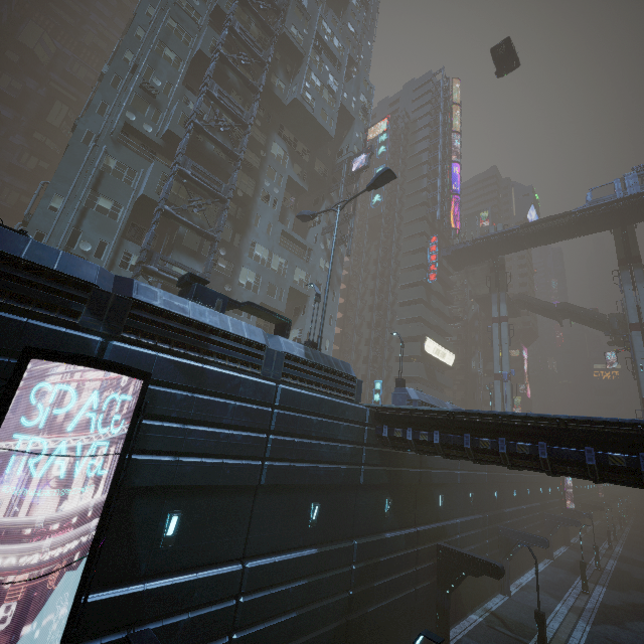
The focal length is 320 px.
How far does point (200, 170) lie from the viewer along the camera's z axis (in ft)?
81.0

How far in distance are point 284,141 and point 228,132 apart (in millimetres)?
9623

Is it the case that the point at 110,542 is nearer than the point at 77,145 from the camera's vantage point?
Yes

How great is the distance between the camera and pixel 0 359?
710 cm

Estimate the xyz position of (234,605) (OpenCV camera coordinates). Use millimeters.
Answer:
(-2769, 9010, 10242)

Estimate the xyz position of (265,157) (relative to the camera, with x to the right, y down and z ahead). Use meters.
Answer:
(-5.79, -16.75, 32.78)

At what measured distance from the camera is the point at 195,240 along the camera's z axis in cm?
2469

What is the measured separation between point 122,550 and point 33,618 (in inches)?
72.1

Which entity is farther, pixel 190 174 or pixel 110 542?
pixel 190 174

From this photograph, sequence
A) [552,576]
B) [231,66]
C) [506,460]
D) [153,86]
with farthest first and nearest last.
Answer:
[552,576], [231,66], [153,86], [506,460]

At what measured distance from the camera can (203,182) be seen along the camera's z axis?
2470 centimetres

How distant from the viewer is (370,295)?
56812 mm

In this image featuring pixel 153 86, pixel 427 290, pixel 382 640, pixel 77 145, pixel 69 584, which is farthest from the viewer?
pixel 427 290

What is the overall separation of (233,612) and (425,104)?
256 ft

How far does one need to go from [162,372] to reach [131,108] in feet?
79.5

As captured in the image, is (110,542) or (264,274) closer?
(110,542)

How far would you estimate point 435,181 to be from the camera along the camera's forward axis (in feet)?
180

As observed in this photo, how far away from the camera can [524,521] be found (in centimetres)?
3391

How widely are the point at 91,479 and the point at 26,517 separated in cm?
128

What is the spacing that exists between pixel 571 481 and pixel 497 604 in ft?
148

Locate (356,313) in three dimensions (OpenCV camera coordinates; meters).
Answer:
(5.76, -1.42, 53.47)

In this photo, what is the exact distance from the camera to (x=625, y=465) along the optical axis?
1027 centimetres

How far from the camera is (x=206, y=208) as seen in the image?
80.2 feet
